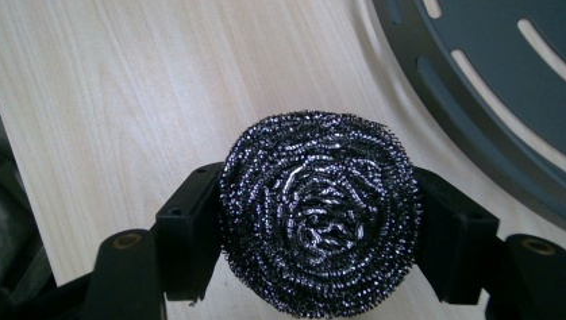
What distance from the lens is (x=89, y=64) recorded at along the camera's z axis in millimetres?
178

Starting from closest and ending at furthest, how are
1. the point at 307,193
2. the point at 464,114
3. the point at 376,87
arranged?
the point at 307,193
the point at 464,114
the point at 376,87

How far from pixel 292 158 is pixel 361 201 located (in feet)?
0.058

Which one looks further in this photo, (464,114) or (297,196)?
(464,114)

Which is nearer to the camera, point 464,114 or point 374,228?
point 374,228

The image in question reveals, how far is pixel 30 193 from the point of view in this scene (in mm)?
174

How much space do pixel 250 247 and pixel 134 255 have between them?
0.079ft

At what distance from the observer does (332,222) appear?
0.204ft

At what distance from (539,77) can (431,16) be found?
2.66 inches

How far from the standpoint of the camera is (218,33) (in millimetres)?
175

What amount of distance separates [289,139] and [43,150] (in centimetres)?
18.1

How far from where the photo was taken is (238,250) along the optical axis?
68 millimetres

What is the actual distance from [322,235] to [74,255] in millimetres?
175

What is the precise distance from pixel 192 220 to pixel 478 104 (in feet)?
0.419

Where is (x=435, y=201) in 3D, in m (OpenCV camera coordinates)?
(0.037, 0.010, 0.071)

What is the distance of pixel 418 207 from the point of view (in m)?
0.069

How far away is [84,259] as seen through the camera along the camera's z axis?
17.1 centimetres

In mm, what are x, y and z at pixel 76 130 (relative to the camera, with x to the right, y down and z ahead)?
(-125, -18, 176)

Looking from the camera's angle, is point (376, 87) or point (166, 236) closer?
point (166, 236)

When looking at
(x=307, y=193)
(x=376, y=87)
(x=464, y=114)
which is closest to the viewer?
(x=307, y=193)

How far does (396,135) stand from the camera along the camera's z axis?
0.165m

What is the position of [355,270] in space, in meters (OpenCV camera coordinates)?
(0.016, 0.024, 0.065)

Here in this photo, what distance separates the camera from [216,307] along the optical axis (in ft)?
0.545
